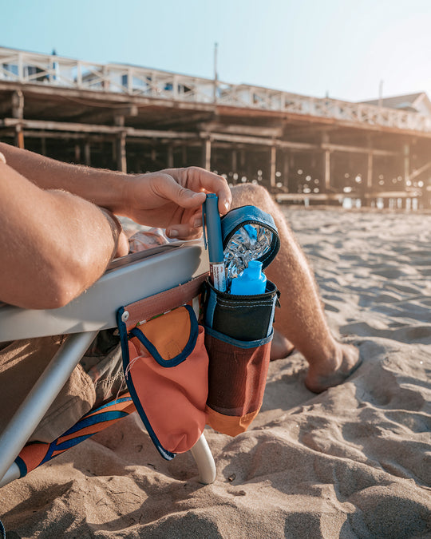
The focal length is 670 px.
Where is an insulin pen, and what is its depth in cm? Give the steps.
Position in the image: (215, 242)
Edge pixels: (210, 192), (219, 290)
Apparent size = sqrt((219 - 210)^2 + (290 - 192)^2) = 98 px
Physical size: about 13.3 cm
Distance from the camera = focal length * physical size / apparent size = 670 * 13.3 / 98 = 90.9 cm
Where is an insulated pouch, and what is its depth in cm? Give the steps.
Position in the image: (167, 374)
Edge pixels: (156, 297), (181, 452)
Apparent size = sqrt((181 - 156)^2 + (452 - 297)^2) = 157 px
Physical size: about 21.1 cm
Distance from the camera = focal length * physical size / apparent size = 670 * 21.1 / 157 = 90.0 cm
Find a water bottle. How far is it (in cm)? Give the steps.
Position in the image: (250, 280)
Edge pixels: (235, 295), (261, 269)
Apparent size = sqrt((261 - 235)^2 + (295 - 269)^2) = 37 px
Physical size: about 4.9 cm
Distance from the camera = focal length * physical size / apparent size = 670 * 4.9 / 37 = 88.7 cm
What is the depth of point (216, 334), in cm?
92.8
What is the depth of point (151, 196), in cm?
102.8
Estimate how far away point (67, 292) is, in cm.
76.9
